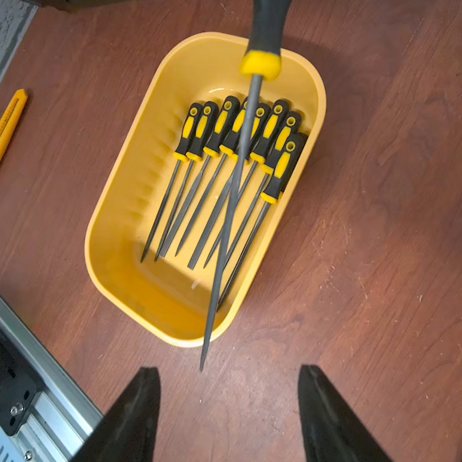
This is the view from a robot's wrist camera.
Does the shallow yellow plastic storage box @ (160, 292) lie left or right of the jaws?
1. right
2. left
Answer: 2
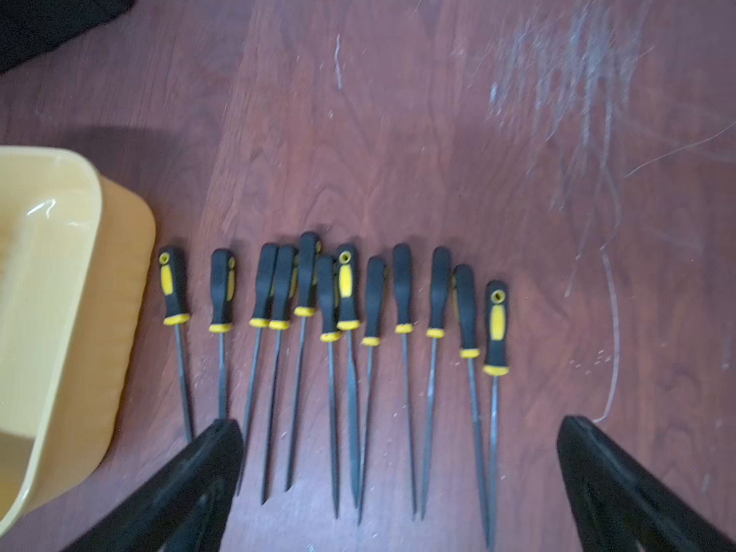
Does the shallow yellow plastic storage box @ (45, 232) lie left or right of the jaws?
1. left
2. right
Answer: 1
